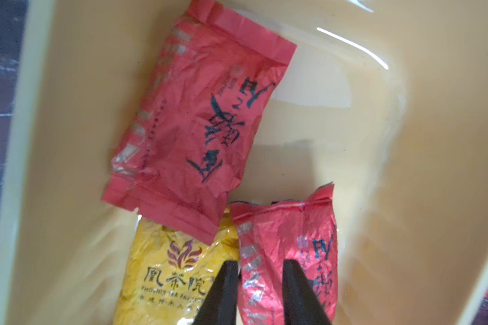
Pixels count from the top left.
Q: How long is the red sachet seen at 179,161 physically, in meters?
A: 0.097m
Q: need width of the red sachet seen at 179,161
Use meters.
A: 0.049m
